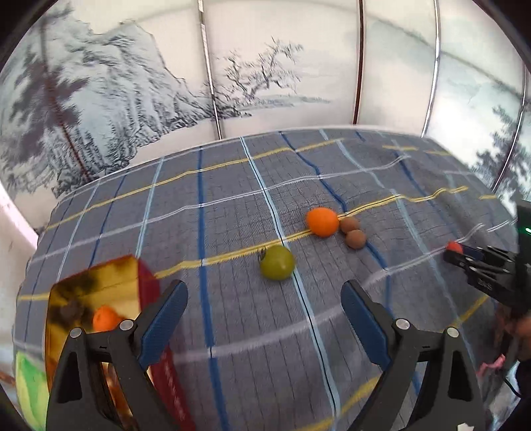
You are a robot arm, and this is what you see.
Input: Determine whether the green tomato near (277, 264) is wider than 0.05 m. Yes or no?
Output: no
